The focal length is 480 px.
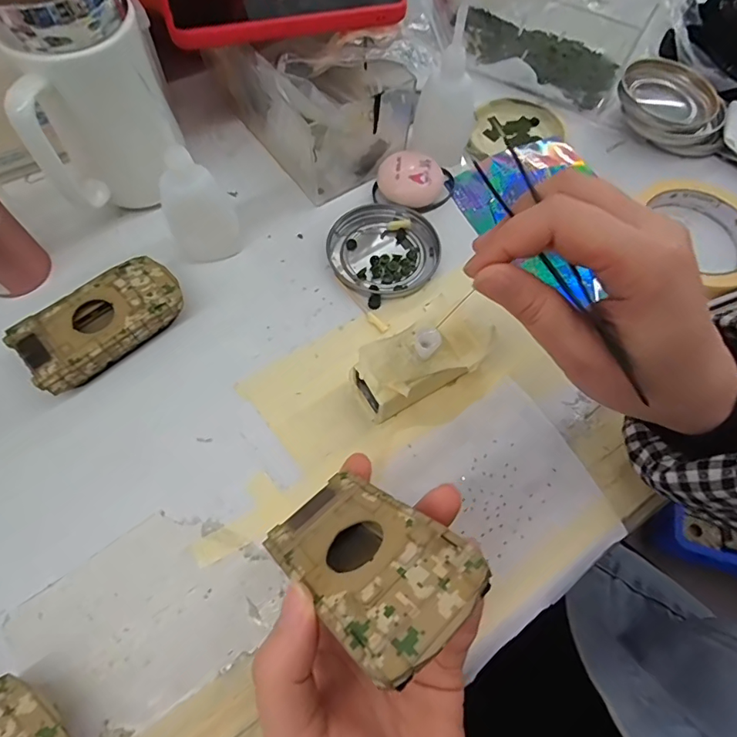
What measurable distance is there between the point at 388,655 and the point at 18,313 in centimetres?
32.7

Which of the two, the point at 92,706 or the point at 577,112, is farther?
the point at 577,112

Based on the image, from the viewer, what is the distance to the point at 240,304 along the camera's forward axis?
323 millimetres

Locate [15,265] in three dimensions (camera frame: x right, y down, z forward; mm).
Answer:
(-230, -67, 310)

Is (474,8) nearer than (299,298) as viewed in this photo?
No

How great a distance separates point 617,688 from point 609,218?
0.259m

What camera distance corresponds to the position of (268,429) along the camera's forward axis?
0.288 metres

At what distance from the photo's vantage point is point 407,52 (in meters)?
0.338

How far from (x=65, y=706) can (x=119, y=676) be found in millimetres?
25

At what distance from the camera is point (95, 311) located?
30.3 centimetres

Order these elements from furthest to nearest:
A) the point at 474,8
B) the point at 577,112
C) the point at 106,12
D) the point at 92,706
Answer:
the point at 474,8 > the point at 577,112 > the point at 106,12 > the point at 92,706

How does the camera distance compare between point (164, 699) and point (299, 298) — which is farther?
point (299, 298)

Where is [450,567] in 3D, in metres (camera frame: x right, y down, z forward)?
(0.026, 0.064, 0.153)

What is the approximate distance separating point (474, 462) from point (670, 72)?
0.386 m

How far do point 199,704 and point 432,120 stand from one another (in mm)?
397

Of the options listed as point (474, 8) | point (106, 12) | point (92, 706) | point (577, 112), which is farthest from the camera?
point (474, 8)

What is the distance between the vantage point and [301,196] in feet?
1.206

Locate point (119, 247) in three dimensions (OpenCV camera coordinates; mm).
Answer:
(-185, -90, 354)

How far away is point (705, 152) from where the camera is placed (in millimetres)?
395

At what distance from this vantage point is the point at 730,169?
0.396 m

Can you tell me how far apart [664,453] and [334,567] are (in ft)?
0.584

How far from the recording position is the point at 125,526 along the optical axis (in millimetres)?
264

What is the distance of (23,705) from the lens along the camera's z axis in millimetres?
210
